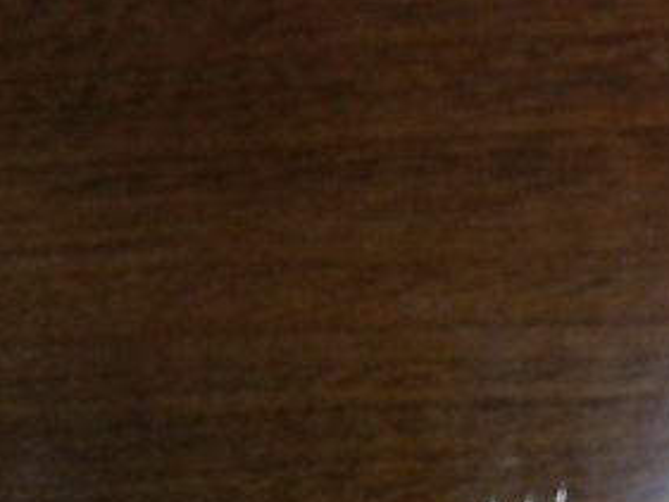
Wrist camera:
Quick one: depth of the spot at pixel (520,265)?
Answer:
13.1 centimeters.
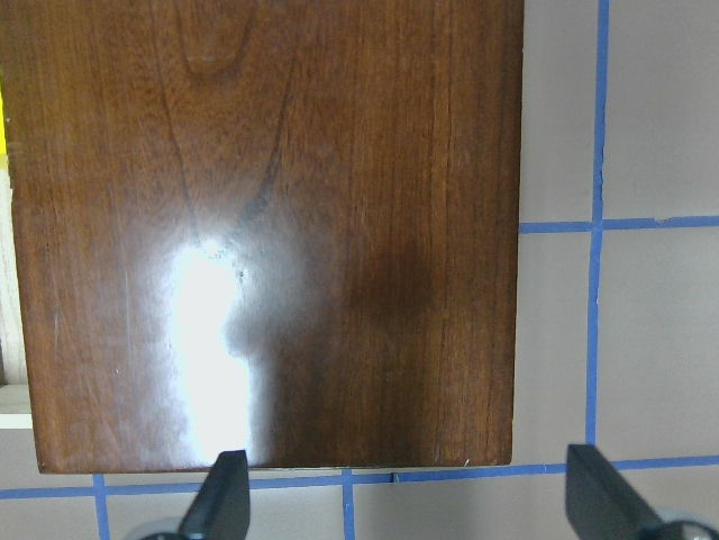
Quick one: depth of the spot at pixel (196,308)?
Answer:
27.2 centimeters.
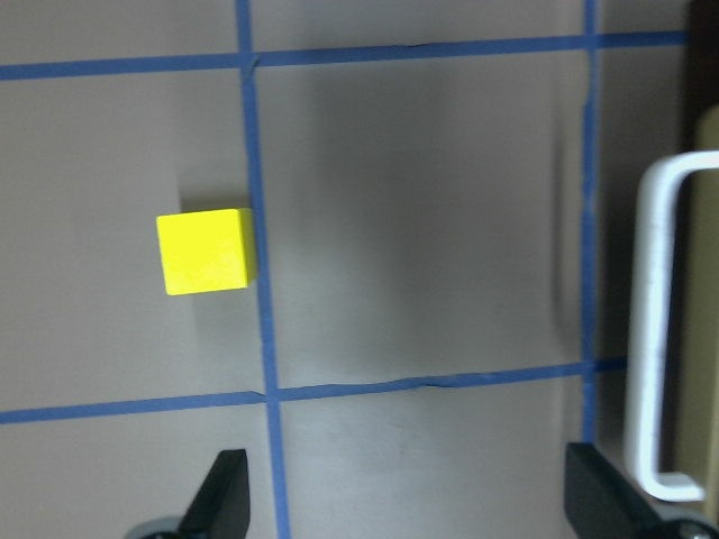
Quick one: depth of the spot at pixel (442,423)?
Answer:
40.0 centimeters.
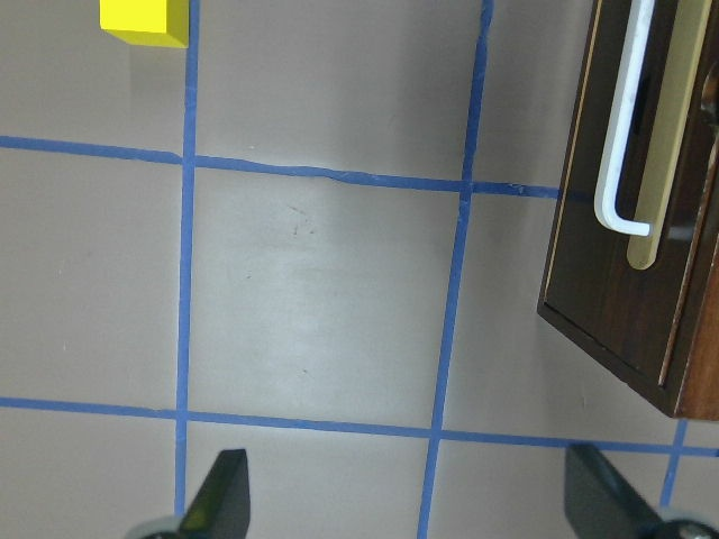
Quick one: depth of the spot at pixel (657,122)?
Answer:
29.7 centimeters.
